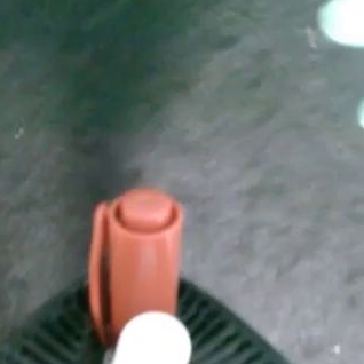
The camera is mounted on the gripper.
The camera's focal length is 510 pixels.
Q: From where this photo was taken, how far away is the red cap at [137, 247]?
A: The camera is 4.0 inches from the red cap at [137, 247].
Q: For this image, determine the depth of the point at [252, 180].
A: That's 6.7 inches.
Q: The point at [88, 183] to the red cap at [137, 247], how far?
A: I'd say 2.9 inches.
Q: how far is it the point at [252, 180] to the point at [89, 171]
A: Looks like 2.1 inches.
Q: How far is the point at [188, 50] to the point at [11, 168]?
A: About 2.7 inches apart.
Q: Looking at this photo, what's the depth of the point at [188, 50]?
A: Roughly 6.2 inches.
